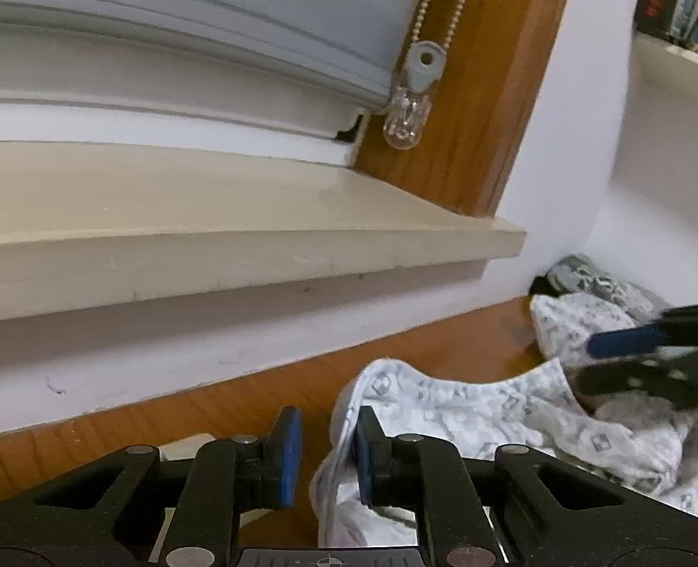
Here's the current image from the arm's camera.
> What's the depth of the point at (668,383) in this frame in mm? Number only.
215
> What's the depth of the point at (462,4) in this frame in mm? Number only.
329
> What's the depth of the point at (121,172) in this frame in mm? Number only.
202
> What's the depth of the point at (526,347) in this frame in mm? Number only.
477
